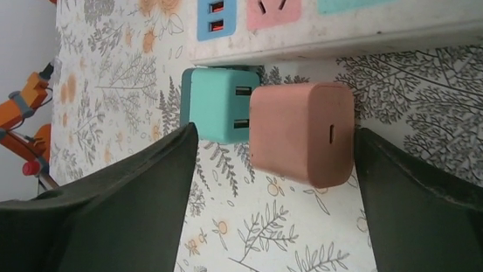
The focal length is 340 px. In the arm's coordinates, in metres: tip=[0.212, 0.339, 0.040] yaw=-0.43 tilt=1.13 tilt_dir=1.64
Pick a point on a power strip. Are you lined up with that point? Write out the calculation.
Power strip: at (382, 13)
Spot straight below the gripper: (276, 135)
Error right in the image ≈ 0.052 m
Error up in the image ≈ 0.043 m
Image right, in the arm's axes = (cos(yaw), sin(yaw)) = (cos(-0.43), sin(-0.43)) = (0.909, -0.417)
Image up, in the arm's axes = (-sin(yaw), cos(yaw)) = (0.417, 0.909)
Move = error right · image right + error up · image up = 0.052 · (0.909, -0.417) + 0.043 · (0.417, 0.909) = (0.065, 0.017) m
Goal = tip + move = (0.212, 0.339) + (0.065, 0.017) = (0.277, 0.356) m
Distance to move = √(0.065² + 0.017²) = 0.067 m
Lined up (within 0.02 m)? 0.067 ≥ 0.02, so no
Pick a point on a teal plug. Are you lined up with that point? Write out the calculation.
Teal plug: at (214, 104)
Spot straight below the gripper: (276, 135)
Error right in the image ≈ -0.049 m
Error up in the image ≈ 0.014 m
Image right, in the arm's axes = (cos(yaw), sin(yaw)) = (cos(-0.43), sin(-0.43)) = (0.909, -0.417)
Image up, in the arm's axes = (-sin(yaw), cos(yaw)) = (0.417, 0.909)
Move = error right · image right + error up · image up = -0.049 · (0.909, -0.417) + 0.014 · (0.417, 0.909) = (-0.039, 0.033) m
Goal = tip + move = (0.212, 0.339) + (-0.039, 0.033) = (0.173, 0.372) m
Distance to move = √((-0.039)² + 0.033²) = 0.051 m
Lined up (within 0.02 m)? 0.051 ≥ 0.02, so no
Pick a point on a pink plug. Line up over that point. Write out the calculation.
Pink plug: at (303, 132)
Spot straight below the gripper: (276, 135)
Error right in the image ≈ 0.016 m
Error up in the image ≈ 0.002 m
Image right, in the arm's axes = (cos(yaw), sin(yaw)) = (cos(-0.43), sin(-0.43)) = (0.909, -0.417)
Image up, in the arm's axes = (-sin(yaw), cos(yaw)) = (0.417, 0.909)
Move = error right · image right + error up · image up = 0.016 · (0.909, -0.417) + 0.002 · (0.417, 0.909) = (0.015, -0.005) m
Goal = tip + move = (0.212, 0.339) + (0.015, -0.005) = (0.227, 0.334) m
Distance to move = √(0.015² + (-0.005)²) = 0.016 m
Lined up to begin with (within 0.02 m)? 0.016 < 0.02, so yes
